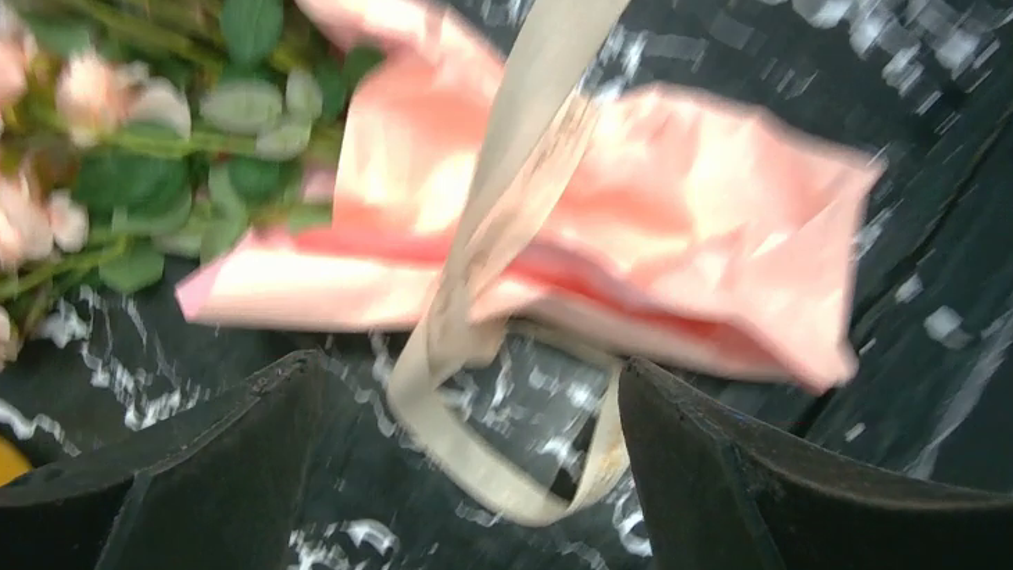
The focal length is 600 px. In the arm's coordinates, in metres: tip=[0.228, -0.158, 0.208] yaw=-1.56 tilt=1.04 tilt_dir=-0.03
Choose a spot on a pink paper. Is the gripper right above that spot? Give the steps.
Pink paper: at (688, 261)
Going straight down, the gripper lands at: (450, 379)
Error right in the image ≈ 0.109 m
Error up in the image ≈ 0.053 m
Image right, in the arm's axes = (cos(yaw), sin(yaw)) = (cos(-1.56), sin(-1.56)) = (0.011, -1.000)
Image up, in the arm's axes = (-sin(yaw), cos(yaw)) = (1.000, 0.011)
Move = error right · image right + error up · image up = 0.109 · (0.011, -1.000) + 0.053 · (1.000, 0.011) = (0.054, -0.108) m
New position = tip + move = (0.228, -0.158) + (0.054, -0.108) = (0.282, -0.266) m
Length of the move = √(0.054² + (-0.108)²) = 0.121 m
Lined up (within 0.02 m)? 0.121 ≥ 0.02, so no
